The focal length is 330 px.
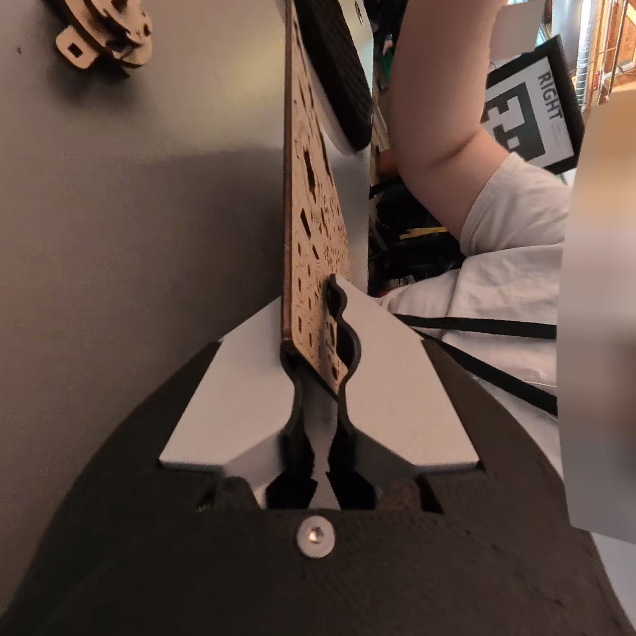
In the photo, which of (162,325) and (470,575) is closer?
(470,575)

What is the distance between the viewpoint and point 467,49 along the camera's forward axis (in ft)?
0.840

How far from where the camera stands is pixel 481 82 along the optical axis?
0.291 m

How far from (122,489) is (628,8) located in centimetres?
728.3

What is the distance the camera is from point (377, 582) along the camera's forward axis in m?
0.046

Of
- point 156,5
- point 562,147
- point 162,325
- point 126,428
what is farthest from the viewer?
point 562,147

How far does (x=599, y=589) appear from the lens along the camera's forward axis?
0.157 feet

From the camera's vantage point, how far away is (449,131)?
0.326 m

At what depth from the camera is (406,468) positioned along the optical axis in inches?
2.52

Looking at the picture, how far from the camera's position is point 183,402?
0.258ft

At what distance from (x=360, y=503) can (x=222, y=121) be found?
9.60 inches

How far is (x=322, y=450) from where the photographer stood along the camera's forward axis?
21.2cm

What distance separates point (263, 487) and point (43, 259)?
0.089m

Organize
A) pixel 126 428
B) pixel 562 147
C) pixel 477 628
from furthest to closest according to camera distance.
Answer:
pixel 562 147, pixel 126 428, pixel 477 628

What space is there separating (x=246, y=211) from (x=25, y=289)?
0.111m

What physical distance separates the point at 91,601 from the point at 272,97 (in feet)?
0.871

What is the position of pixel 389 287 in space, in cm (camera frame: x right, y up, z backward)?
(48.9, 21.4, -219.3)

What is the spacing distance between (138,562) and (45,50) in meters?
0.146

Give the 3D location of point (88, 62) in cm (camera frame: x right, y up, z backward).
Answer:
(-7.3, 8.2, -10.5)

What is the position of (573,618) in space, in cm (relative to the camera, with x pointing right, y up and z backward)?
(3.4, -3.9, -4.3)

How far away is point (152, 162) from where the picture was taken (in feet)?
0.437

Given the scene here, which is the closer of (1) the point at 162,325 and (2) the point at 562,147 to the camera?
(1) the point at 162,325

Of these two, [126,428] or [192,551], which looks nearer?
[192,551]
